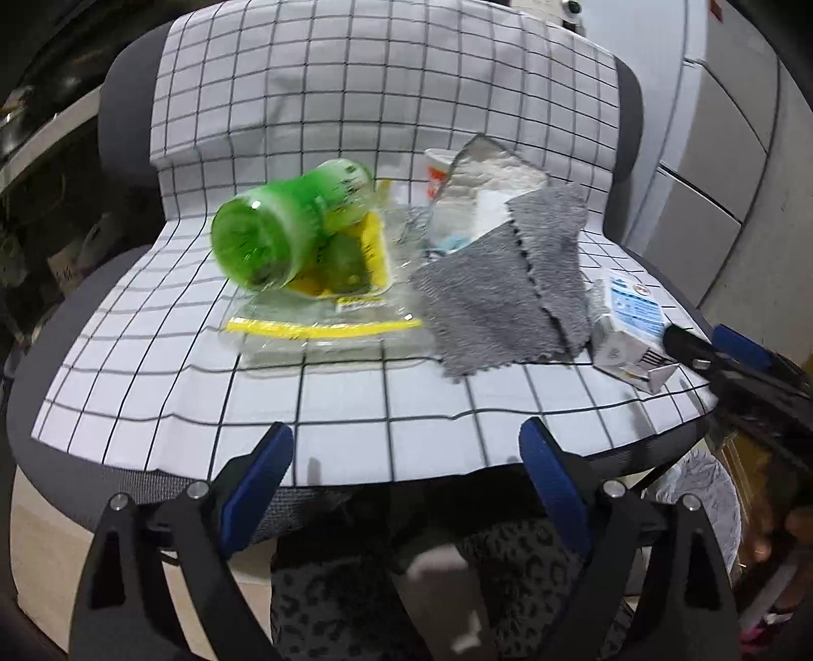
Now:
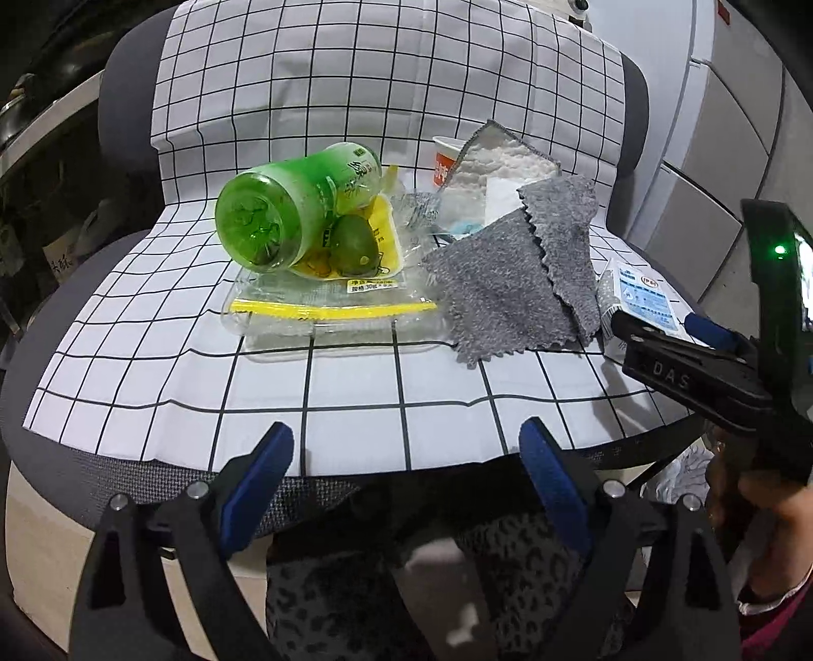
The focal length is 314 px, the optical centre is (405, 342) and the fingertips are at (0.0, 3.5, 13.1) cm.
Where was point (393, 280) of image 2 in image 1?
[381, 297]
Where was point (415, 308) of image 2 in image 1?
[401, 326]
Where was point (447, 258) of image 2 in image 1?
[434, 275]
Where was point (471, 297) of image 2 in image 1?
[457, 313]
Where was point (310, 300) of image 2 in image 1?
[302, 319]
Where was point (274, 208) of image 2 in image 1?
[265, 231]
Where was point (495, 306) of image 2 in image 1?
[481, 321]
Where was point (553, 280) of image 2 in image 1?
[540, 294]
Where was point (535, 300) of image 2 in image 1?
[521, 314]
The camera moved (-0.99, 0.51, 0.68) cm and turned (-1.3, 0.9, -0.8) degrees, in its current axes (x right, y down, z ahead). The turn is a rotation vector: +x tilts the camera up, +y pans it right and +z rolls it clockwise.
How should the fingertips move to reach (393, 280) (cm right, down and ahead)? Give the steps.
In image 1: (381, 297)
Lens distortion: small
With the camera's turn undone = (381, 297) rotated by (1.3, -0.9, 0.8) degrees = (377, 289)
Disparity in x = 377 - 393 = -16 px
Pixels from centre = 377 - 405 = -28 px
Depth = (focal length * move right - pixels from centre * move ahead) / disparity = (314 * (-0.99) - (-28) * 0.68) / (-16) = (-310.86 - (-19.04)) / (-16) = -291.82 / (-16) = 18.2 cm
Right of the camera = (x - centre x) * depth / focal length = (393 - 405) * 18.2 / 314 = -0.7 cm
Down from the camera = (y - centre y) * depth / focal length = (280 - 342) * 18.2 / 314 = -3.6 cm
Offset = (right, down, depth) - fingertips = (-0.7, -3.6, 18.2) - (0.0, 3.5, 13.1) = (-0.7, -7.1, 5.1) cm
If I closed now, would that point be between the fingertips? no
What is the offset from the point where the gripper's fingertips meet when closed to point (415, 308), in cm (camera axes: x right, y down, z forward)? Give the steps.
In image 1: (401, 326)
Lens distortion: small
With the camera's turn undone = (401, 326) rotated by (1.3, -0.9, 0.8) degrees = (396, 319)
Disparity in x = 396 - 415 = -19 px
Pixels from centre = 396 - 405 = -9 px
Depth = (focal length * move right - pixels from centre * move ahead) / disparity = (314 * (-0.99) - (-9) * 0.68) / (-19) = (-310.86 - (-6.12)) / (-19) = -304.74 / (-19) = 16.0 cm
Right of the camera = (x - centre x) * depth / focal length = (415 - 405) * 16.0 / 314 = 0.5 cm
Down from the camera = (y - centre y) * depth / focal length = (308 - 342) * 16.0 / 314 = -1.7 cm
Offset = (right, down, depth) - fingertips = (0.5, -1.7, 16.0) - (0.0, 3.5, 13.1) = (0.5, -5.2, 2.9) cm
If I closed now, would that point be between the fingertips? no
